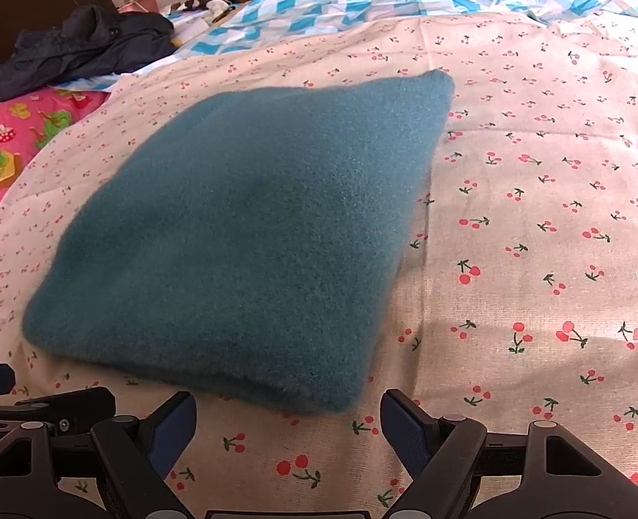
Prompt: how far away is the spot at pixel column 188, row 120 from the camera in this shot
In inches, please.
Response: ~12.4in

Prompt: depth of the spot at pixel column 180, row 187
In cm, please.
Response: ~23.7cm

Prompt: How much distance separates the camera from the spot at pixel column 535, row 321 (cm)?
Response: ~18.8cm

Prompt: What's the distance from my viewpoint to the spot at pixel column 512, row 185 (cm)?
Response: ~25.4cm

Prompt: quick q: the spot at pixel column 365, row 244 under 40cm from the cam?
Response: yes

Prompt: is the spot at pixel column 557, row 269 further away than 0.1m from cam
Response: yes

